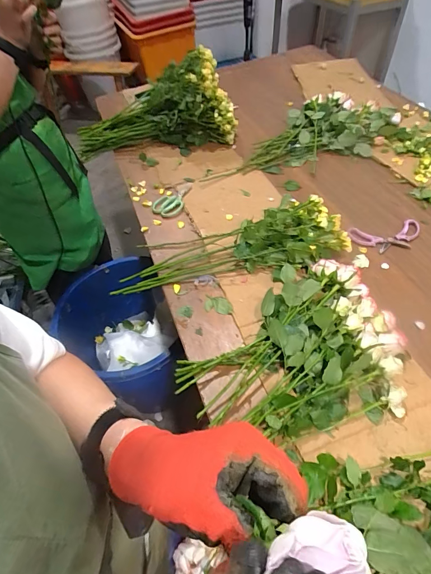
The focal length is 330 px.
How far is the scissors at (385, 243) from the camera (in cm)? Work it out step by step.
Edge pixels: (351, 240), (419, 229)
Real size across the line of sight ≈ 18.9 cm
Size in the image = √((419 - 351)² + (240 - 229)²) = 69 px
Distance from the camera = focal length · real size / size in the image = 330 · 18.9 / 69 = 90.4 cm
